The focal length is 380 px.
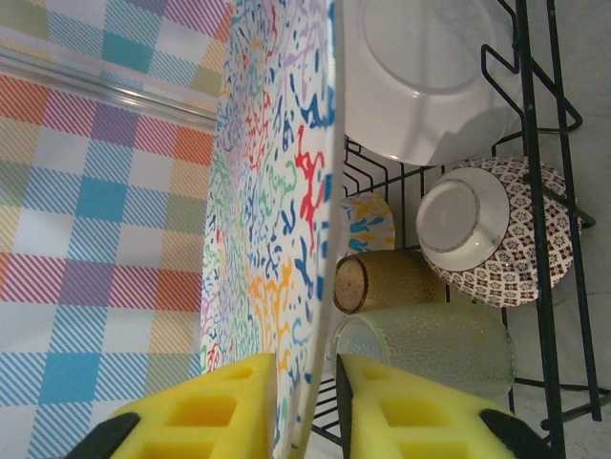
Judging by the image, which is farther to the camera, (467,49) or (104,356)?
(104,356)

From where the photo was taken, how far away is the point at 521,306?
11.32 inches

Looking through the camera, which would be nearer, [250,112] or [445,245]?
[250,112]

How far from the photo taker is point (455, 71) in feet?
0.919

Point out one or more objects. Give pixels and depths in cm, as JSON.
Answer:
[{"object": "pale-green dimpled cup", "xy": [430, 349], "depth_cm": 23.2}, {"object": "brown-patterned bowl", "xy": [496, 230], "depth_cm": 23.8}, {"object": "amber textured cup", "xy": [382, 277], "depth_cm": 30.3}, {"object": "white dish", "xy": [420, 67], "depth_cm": 28.1}]

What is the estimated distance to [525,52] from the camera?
197mm

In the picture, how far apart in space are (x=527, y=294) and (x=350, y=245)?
16.7 centimetres

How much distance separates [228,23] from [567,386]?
0.691 metres

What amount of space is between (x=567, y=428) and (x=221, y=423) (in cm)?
28.5

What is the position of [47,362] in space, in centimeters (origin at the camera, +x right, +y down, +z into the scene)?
(-46.2, 24.0, 67.6)

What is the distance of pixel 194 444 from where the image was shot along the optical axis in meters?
0.057

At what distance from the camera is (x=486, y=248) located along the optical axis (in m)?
0.242

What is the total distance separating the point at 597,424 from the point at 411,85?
10.13 inches

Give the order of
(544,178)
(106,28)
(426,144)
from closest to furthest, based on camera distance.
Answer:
(544,178), (426,144), (106,28)

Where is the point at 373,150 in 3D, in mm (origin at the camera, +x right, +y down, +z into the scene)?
(55, -60, 282)

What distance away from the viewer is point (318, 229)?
77 millimetres

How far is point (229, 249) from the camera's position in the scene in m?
0.214

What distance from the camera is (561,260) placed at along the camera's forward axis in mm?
241
